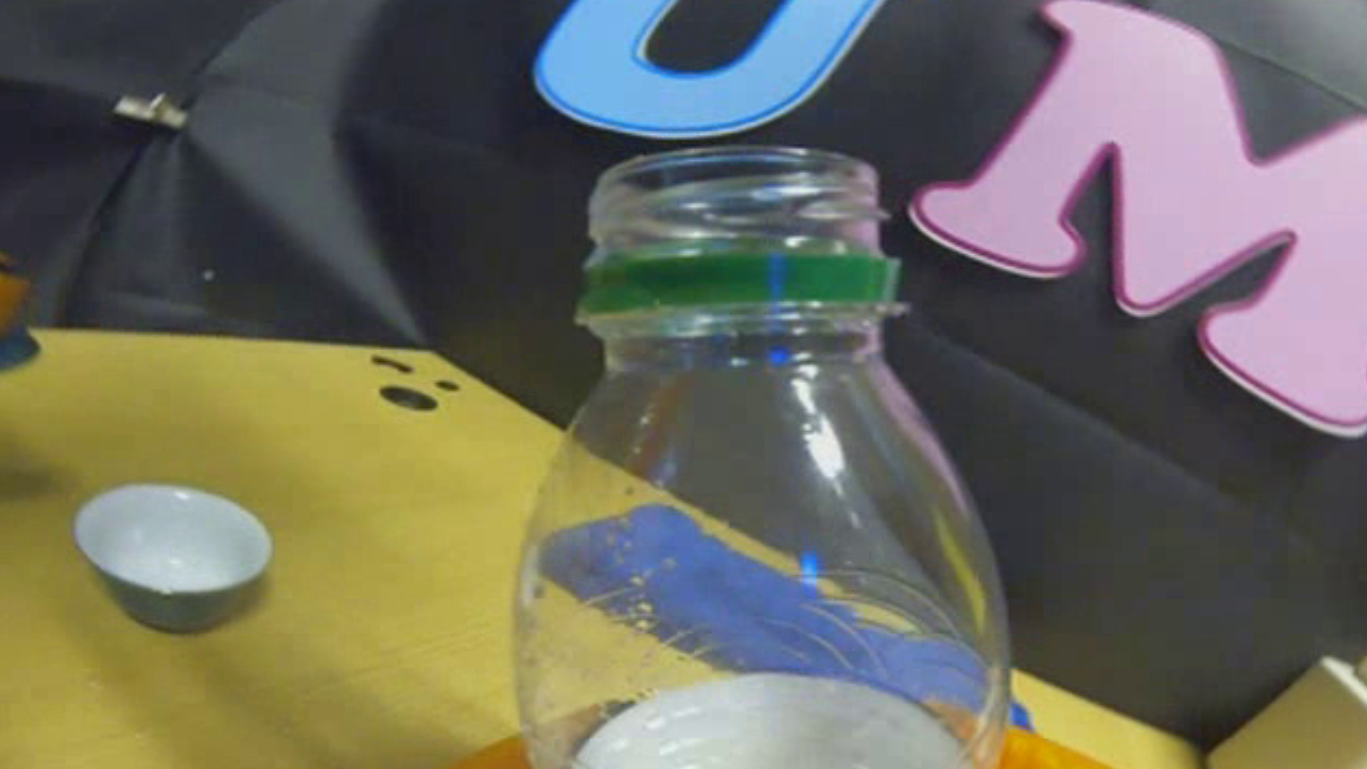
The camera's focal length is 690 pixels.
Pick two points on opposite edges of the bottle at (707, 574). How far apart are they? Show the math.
Actual size ≈ 5.8 cm
Endpoints: (520, 574), (994, 574)
Size in the image = 994 − 520 = 474 px
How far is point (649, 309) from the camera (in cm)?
7.1
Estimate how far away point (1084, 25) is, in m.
0.380
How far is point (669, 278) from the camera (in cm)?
7.0
